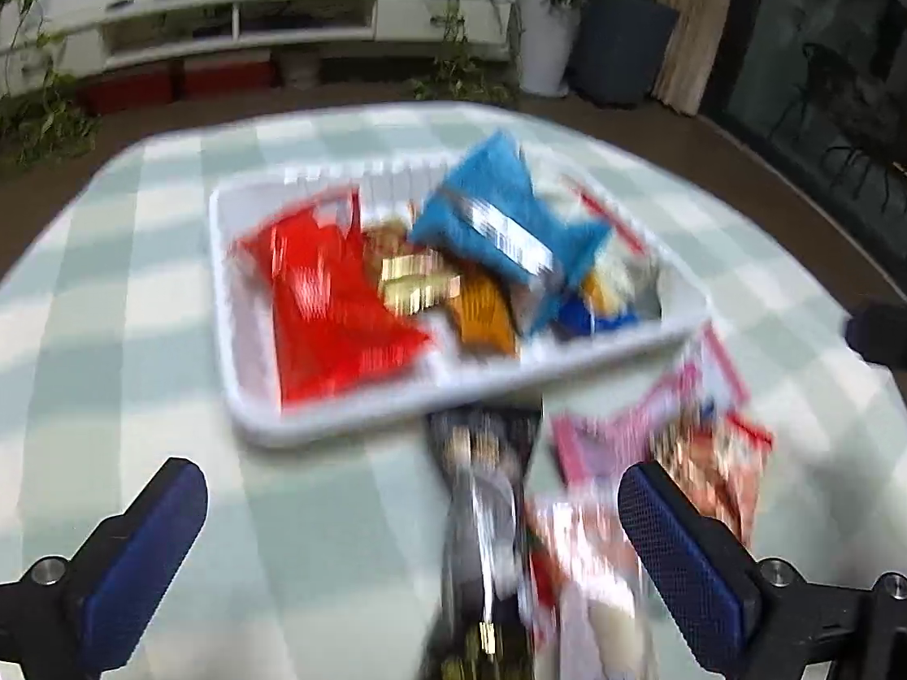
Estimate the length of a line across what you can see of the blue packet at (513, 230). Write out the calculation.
Real span: about 9.4 cm
Edges: (446, 176), (579, 285)
Apparent span = sqrt((579 - 446)^2 + (285 - 176)^2) = 172 px
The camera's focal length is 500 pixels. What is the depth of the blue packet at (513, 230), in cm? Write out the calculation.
Distance = focal length * real span / apparent span = 500 * 9.4 / 172 = 27.3 cm
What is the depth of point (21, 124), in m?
1.30
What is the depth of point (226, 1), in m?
1.36
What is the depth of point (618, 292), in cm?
26.7
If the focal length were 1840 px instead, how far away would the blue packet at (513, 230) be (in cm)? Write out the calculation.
Distance = focal length * real span / apparent span = 1840 * 9.4 / 172 = 100.6 cm
